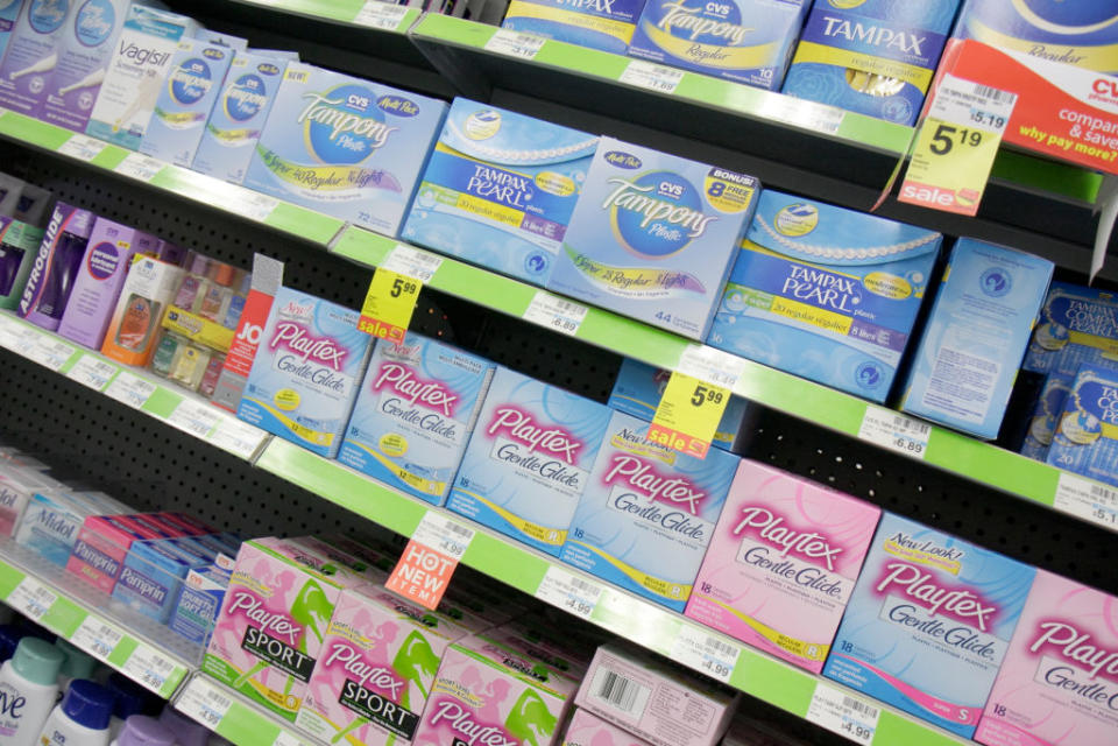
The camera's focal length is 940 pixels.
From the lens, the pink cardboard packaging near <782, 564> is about 71 cm away.
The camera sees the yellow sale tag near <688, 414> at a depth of 71 cm.
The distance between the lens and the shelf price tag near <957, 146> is 62 cm.
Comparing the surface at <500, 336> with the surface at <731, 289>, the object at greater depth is the surface at <500, 336>.
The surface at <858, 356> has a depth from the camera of 70 cm.
